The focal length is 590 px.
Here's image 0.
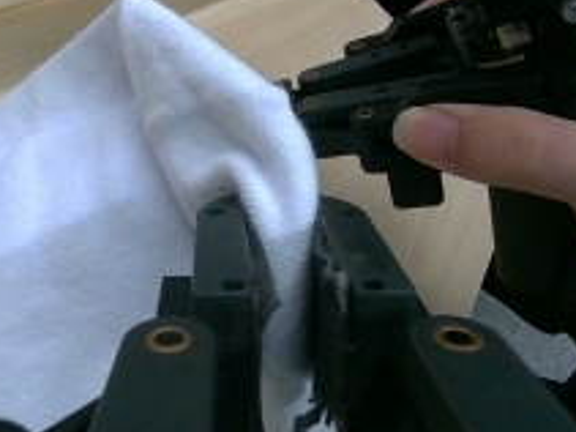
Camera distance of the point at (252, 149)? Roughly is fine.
11 cm

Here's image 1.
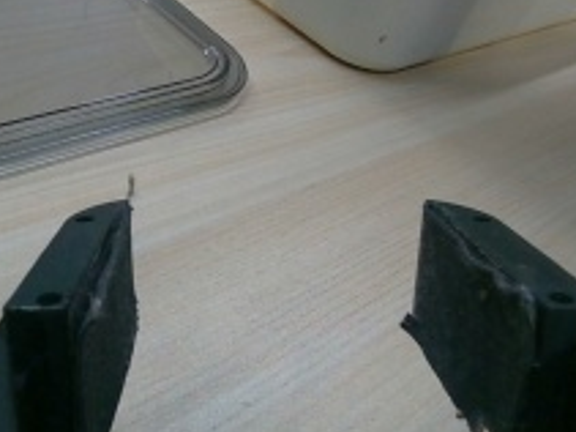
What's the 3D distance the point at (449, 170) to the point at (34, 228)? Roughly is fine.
15 cm

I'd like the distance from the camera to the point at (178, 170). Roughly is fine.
18 cm

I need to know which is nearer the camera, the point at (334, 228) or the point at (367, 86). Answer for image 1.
the point at (334, 228)

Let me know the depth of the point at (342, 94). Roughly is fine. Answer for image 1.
25 cm

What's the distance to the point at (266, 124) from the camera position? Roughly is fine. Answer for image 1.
22 cm

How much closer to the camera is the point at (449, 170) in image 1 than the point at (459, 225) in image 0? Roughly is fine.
11 cm

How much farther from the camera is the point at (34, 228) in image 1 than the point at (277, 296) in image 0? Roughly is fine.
6 cm

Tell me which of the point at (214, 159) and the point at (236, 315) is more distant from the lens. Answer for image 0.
the point at (214, 159)

